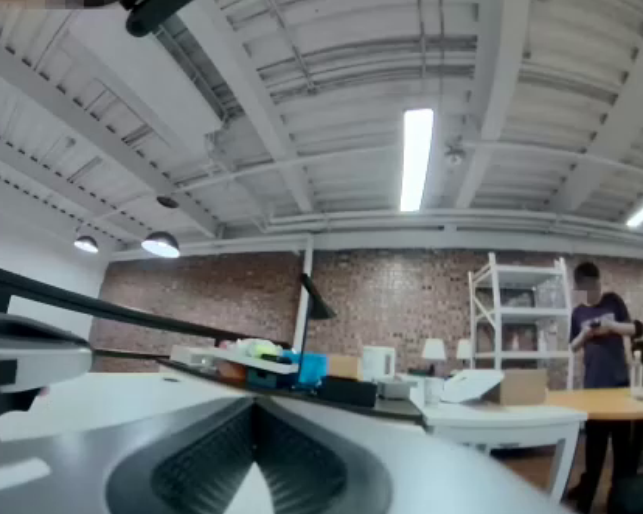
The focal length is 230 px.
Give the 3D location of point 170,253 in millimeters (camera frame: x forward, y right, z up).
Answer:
(2695, -2001, 83)

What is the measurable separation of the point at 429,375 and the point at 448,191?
85.36 inches

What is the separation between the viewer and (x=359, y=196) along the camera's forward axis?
10.734 feet

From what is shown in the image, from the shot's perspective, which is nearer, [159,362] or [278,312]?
[159,362]

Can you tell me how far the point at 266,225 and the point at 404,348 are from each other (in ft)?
8.253

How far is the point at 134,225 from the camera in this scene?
3.929m

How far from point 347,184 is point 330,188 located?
0.238 metres

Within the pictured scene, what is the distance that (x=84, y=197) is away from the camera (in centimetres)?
284.3

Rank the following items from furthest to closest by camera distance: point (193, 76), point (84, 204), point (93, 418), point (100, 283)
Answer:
point (100, 283) > point (84, 204) > point (193, 76) > point (93, 418)

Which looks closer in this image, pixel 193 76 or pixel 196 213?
pixel 193 76

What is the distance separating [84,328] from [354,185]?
6.308 metres

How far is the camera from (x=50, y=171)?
7.129ft

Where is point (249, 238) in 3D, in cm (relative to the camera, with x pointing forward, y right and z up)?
(365.1, -114.5, 31.9)

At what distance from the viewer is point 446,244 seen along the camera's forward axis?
3.117 meters

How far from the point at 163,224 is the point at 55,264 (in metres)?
2.843

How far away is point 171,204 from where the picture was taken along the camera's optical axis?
2.530 m

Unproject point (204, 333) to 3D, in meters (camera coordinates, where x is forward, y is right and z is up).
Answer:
(1.373, -0.772, -0.511)

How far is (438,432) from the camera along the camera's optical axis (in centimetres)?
58.9

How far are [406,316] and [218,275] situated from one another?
9.779ft

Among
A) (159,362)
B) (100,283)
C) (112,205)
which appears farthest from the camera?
(100,283)

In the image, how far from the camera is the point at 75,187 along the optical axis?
264.7cm

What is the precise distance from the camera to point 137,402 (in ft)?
1.062

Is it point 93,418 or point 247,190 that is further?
point 247,190
